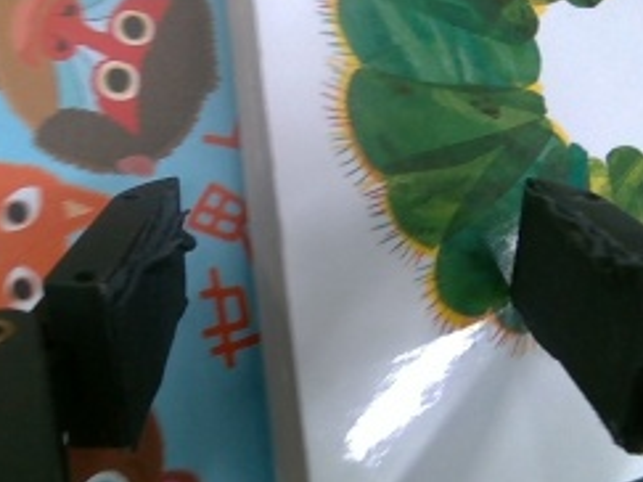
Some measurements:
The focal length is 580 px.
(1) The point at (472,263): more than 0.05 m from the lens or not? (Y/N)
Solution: Y
